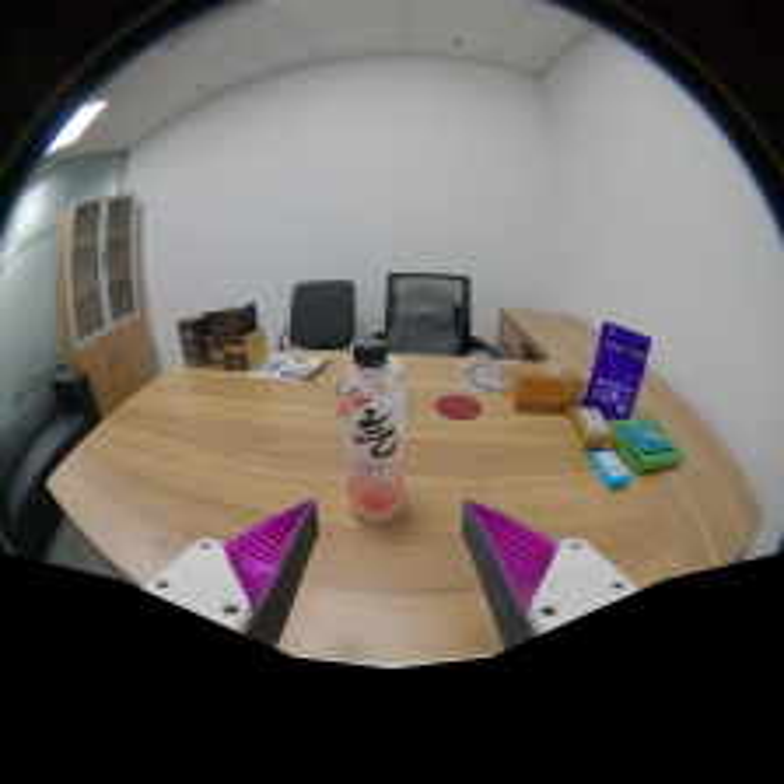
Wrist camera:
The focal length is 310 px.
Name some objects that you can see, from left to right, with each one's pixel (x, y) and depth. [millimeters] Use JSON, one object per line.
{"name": "black box", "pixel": [190, 330], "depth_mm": 703}
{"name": "black box", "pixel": [194, 355], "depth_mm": 739}
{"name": "black box", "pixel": [229, 320], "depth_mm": 672}
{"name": "brown small box", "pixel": [246, 351], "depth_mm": 704}
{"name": "black office chair", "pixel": [323, 316], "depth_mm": 1639}
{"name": "pink plastic bottle", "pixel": [372, 404], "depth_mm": 265}
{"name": "black office chair", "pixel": [425, 313], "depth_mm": 1345}
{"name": "red round coaster", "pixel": [460, 407], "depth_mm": 579}
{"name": "wooden cabinet", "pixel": [516, 344], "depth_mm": 1204}
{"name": "brown small box", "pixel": [533, 386], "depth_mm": 534}
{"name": "brown small box", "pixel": [589, 421], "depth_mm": 466}
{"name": "blue small packet", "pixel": [607, 463], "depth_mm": 379}
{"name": "purple pouch", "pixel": [621, 355], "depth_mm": 488}
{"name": "green packet", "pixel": [642, 435], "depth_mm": 414}

